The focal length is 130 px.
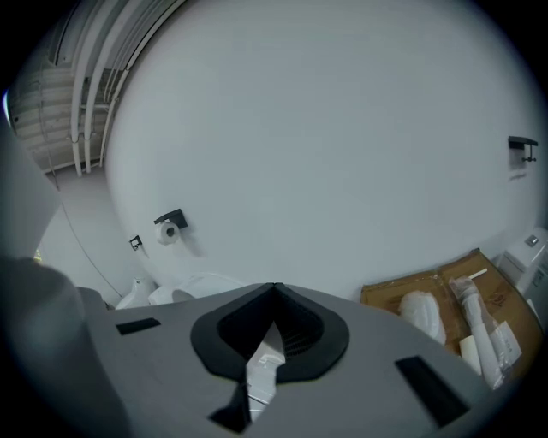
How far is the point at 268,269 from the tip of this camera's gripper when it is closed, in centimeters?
40.8

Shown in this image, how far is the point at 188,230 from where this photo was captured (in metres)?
0.583

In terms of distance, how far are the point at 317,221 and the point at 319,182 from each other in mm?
109

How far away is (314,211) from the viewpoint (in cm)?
35.3

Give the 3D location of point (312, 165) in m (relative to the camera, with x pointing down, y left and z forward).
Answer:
(-0.140, -0.101, 0.310)

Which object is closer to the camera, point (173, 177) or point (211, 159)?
point (211, 159)

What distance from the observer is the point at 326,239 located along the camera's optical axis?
0.368m

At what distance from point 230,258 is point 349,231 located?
1.561 feet

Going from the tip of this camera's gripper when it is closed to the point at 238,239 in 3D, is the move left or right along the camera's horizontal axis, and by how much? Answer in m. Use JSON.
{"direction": "left", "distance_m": 0.128}

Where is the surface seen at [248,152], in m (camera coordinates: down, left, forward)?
(-0.198, 0.073, 0.352)

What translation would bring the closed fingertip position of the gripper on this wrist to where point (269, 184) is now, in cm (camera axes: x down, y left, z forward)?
(-15.6, 0.5, 26.1)

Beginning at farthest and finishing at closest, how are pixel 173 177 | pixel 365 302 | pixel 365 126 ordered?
pixel 173 177 > pixel 365 302 > pixel 365 126

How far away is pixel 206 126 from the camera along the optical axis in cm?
35.9

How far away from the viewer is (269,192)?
0.377 meters

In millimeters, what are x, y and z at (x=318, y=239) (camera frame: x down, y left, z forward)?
(62, -138, 378)

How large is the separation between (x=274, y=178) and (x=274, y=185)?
0.064 ft

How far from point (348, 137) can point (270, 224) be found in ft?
1.084

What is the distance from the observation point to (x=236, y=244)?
0.498m

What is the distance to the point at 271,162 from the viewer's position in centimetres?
34.2

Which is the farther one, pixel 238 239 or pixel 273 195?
pixel 238 239

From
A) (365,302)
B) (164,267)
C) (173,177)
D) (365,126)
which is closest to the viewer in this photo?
(365,126)

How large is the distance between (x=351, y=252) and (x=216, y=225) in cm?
49.9

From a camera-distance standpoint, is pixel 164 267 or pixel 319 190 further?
pixel 164 267

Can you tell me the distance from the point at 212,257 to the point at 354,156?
26.73 inches

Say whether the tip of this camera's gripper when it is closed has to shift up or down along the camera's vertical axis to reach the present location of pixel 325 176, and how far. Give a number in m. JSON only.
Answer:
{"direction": "up", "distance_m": 0.164}

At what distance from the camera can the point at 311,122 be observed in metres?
0.272

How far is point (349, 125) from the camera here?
0.800 feet
